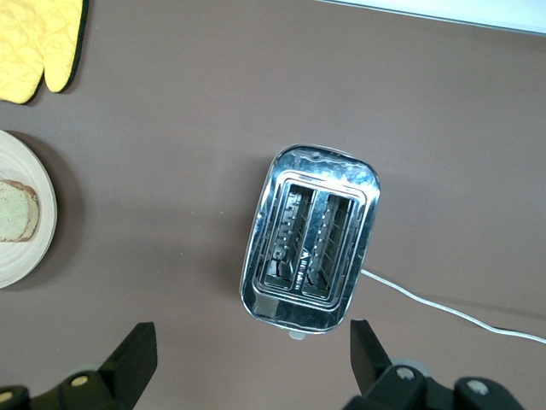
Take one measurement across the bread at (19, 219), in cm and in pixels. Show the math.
Real size ≈ 10.4 cm
Opposite edges: (19, 183), (19, 242)
Apparent size = 242 - 183 = 59 px
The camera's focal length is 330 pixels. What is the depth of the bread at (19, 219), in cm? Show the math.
Depth = focal length × real size / apparent size = 330 × 10.4 / 59 = 58.2 cm
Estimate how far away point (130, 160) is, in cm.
60.8
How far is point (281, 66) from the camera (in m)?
0.596
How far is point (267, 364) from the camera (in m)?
0.631
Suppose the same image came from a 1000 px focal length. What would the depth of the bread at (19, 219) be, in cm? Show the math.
Depth = focal length × real size / apparent size = 1000 × 10.4 / 59 = 176.3 cm
